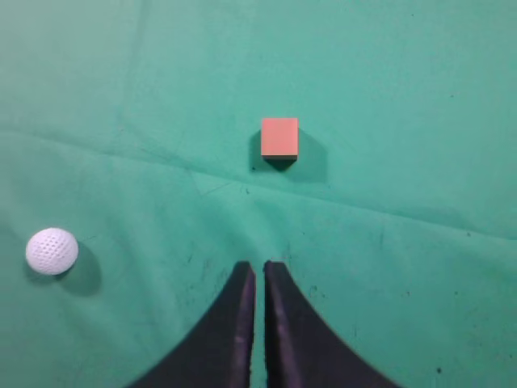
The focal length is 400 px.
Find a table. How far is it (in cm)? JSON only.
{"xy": [403, 267], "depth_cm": 35.0}
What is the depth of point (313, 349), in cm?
7.3
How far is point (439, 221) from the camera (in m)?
0.352
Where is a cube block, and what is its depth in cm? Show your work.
Pixel: (279, 139)
Opposite edges: (279, 118), (279, 160)
Apparent size = 160 - 118 = 42 px
Physical size ≈ 3.7 cm
Distance from the camera = focal length · physical size / apparent size = 400 · 3.7 / 42 = 35.2 cm
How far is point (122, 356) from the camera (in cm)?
35.7
